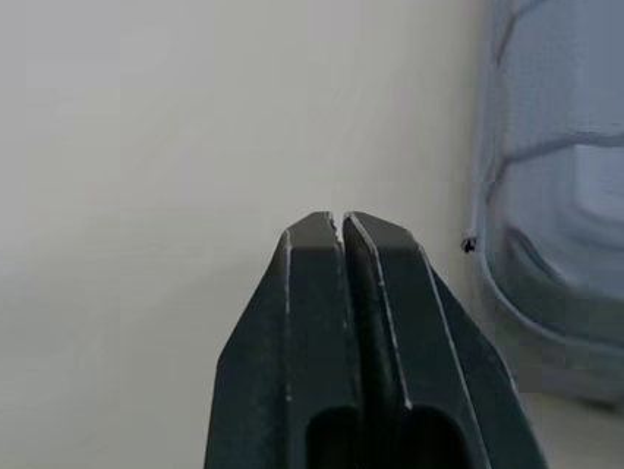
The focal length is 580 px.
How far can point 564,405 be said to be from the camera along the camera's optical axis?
93mm

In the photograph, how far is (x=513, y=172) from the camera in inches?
3.27

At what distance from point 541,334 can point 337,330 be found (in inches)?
1.37

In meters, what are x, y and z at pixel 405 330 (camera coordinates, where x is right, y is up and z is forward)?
(0.010, -0.011, 0.063)

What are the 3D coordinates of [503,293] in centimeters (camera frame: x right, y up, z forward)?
(2.7, -0.8, 8.1)

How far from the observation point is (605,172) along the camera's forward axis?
0.252 ft

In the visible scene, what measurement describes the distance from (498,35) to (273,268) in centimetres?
7.2

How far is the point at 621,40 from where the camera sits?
0.091 m

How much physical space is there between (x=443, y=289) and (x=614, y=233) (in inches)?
0.93

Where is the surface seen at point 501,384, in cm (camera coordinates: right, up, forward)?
(2.1, -1.6, 6.2)

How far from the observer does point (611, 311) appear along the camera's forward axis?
0.073m

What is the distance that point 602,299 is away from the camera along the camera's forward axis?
72 mm

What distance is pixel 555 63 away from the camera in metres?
0.092

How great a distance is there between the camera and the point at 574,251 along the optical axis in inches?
2.91

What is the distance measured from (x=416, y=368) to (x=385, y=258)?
0.017 metres

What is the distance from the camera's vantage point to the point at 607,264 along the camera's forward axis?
0.237 ft
